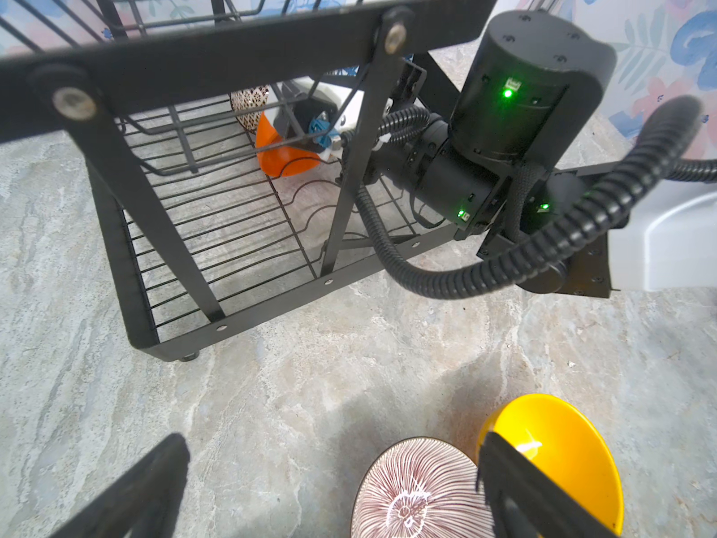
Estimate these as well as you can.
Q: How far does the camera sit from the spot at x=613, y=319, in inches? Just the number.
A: 15.6
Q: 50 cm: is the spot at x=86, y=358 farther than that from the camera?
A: No
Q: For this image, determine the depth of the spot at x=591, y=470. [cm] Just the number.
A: 26.7
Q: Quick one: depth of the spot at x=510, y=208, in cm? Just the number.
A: 21.0
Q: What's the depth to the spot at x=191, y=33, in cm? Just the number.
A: 7.5
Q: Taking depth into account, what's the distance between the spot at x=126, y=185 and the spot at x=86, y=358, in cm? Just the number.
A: 24.6
